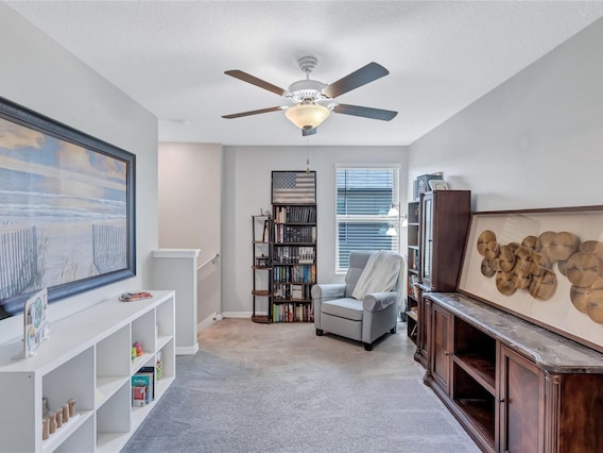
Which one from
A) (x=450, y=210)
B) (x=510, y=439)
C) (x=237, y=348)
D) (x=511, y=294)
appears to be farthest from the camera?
(x=237, y=348)

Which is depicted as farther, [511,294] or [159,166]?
[159,166]

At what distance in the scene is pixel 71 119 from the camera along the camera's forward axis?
216 cm

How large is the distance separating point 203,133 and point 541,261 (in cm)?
375

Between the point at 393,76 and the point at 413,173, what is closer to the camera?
the point at 393,76

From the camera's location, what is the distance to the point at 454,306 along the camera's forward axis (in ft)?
8.21

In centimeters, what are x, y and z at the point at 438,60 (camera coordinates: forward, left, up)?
(223, -94, 114)

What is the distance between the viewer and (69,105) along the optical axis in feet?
7.03

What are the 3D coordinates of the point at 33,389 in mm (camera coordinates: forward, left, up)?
(1311, 1093, -665)

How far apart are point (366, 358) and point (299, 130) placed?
2.74 metres

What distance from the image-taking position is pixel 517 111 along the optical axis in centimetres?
244

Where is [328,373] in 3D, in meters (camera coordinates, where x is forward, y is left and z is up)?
(3.09, -0.26, -1.40)

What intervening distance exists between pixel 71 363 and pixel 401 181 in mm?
4496

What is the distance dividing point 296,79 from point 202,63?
0.71m

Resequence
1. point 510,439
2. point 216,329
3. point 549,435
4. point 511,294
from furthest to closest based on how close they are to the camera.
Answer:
point 216,329, point 511,294, point 510,439, point 549,435

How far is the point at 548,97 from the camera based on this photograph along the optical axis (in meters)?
2.15

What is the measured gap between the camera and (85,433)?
1.81 m

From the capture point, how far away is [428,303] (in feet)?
9.80

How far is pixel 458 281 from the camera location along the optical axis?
3001mm

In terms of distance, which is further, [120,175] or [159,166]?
[159,166]

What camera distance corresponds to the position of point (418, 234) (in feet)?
11.8

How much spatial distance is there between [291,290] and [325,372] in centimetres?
177

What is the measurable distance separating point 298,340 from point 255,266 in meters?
1.30
